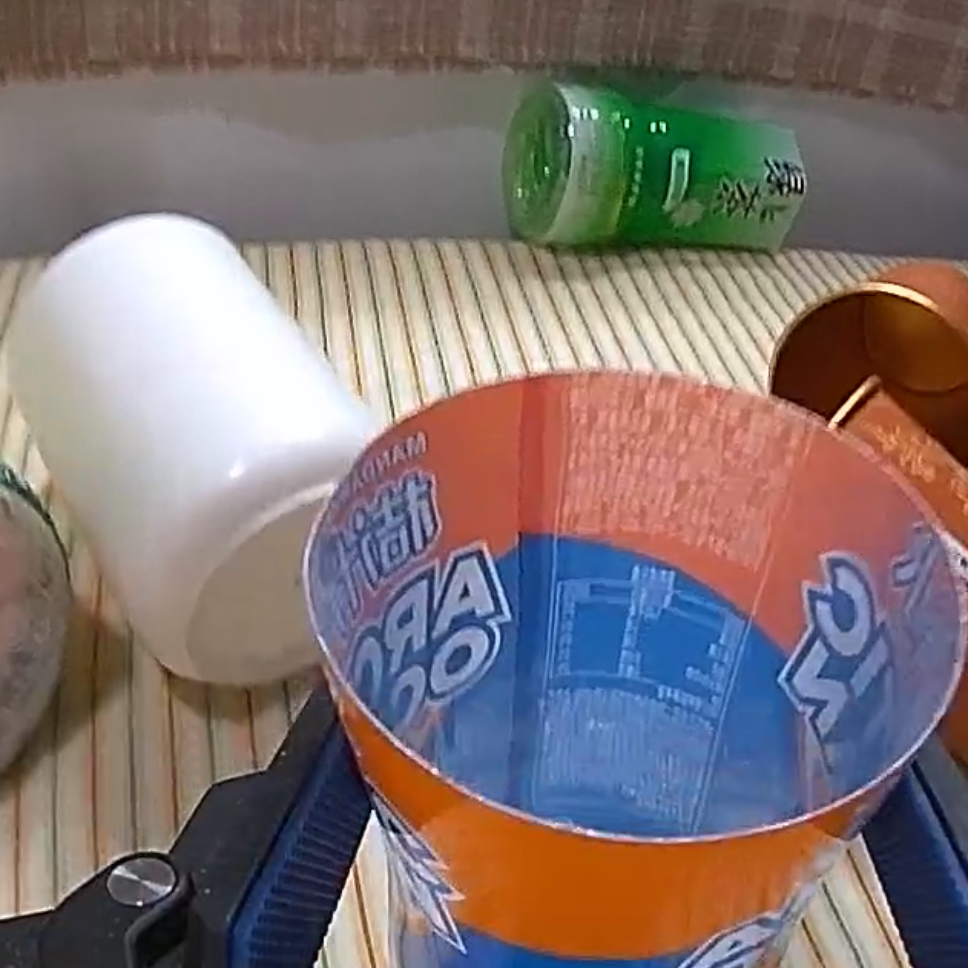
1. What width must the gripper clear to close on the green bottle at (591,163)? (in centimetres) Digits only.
5.5
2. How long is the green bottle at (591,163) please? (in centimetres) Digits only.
12.5
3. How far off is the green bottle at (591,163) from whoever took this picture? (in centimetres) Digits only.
33.7
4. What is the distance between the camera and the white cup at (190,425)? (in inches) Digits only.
6.5
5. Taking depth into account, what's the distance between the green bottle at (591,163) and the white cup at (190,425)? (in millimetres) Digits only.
212
